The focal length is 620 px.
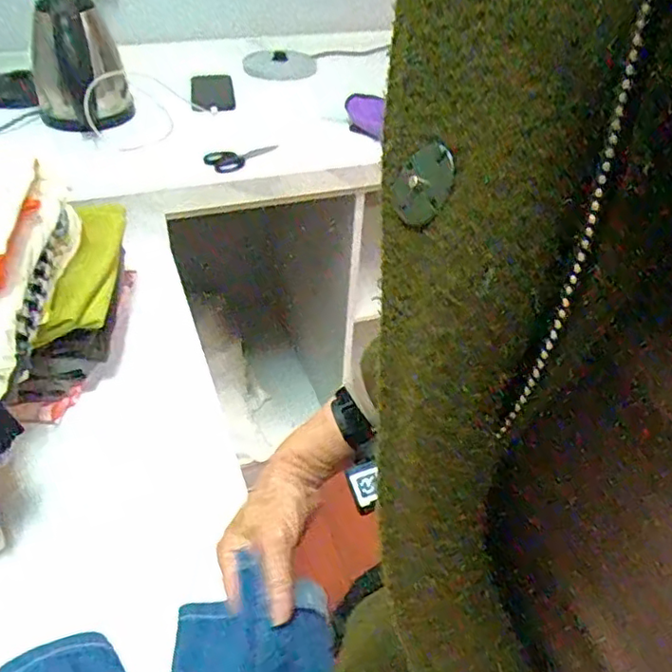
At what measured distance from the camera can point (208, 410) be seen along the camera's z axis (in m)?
1.45

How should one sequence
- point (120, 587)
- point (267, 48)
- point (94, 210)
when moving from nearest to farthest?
point (94, 210), point (120, 587), point (267, 48)

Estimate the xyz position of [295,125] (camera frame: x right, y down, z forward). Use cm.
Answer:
(-8.7, -45.2, 132.5)

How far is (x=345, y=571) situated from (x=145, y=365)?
0.74m

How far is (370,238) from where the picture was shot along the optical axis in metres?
1.20

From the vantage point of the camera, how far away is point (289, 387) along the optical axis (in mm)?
1572

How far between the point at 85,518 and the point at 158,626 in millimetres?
341

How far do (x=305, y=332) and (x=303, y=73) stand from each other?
1.997 ft

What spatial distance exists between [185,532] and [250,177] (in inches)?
35.74

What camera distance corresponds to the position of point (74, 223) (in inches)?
29.65

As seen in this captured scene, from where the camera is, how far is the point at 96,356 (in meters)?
0.72

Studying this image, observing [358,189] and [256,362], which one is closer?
[358,189]

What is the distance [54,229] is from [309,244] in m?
0.59

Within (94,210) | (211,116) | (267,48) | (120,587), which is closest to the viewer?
(94,210)

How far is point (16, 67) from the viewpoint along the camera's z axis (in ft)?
4.04

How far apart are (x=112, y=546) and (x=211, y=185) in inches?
33.98

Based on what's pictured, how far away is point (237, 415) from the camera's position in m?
1.51

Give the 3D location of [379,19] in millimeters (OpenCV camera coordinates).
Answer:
(115, -845, 1644)

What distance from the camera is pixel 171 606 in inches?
57.10

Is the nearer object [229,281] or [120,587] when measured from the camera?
[229,281]

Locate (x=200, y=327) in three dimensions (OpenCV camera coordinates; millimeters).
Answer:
(-294, -18, 1339)

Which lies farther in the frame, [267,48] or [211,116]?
[267,48]

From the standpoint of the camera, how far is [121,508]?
138.2cm
